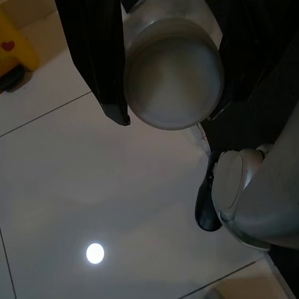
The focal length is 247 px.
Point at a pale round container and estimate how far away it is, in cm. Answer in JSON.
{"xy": [174, 71], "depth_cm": 8.5}
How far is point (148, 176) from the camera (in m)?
0.603
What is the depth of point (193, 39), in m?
0.079
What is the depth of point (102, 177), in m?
0.619
